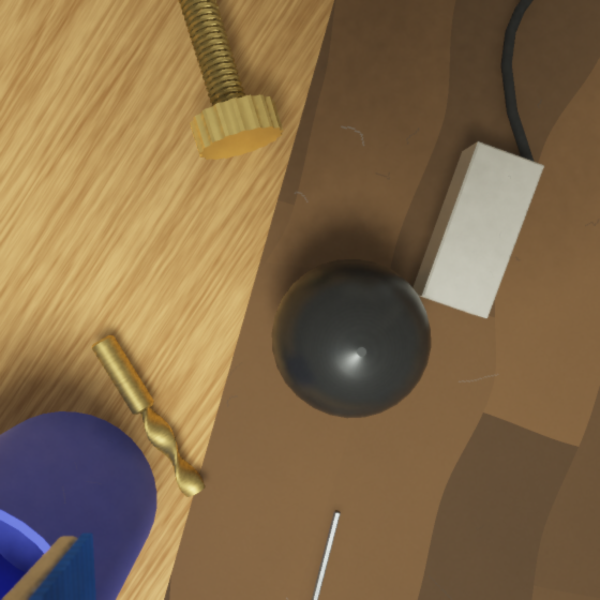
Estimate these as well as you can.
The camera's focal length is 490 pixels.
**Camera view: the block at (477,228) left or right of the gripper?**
Right for the block at (477,228).

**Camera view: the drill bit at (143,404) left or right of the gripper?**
Left for the drill bit at (143,404).

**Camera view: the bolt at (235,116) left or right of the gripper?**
Left for the bolt at (235,116).

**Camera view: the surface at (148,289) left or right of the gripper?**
Left for the surface at (148,289).

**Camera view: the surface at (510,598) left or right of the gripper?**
Right for the surface at (510,598).

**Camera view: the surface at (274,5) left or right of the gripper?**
Left for the surface at (274,5).

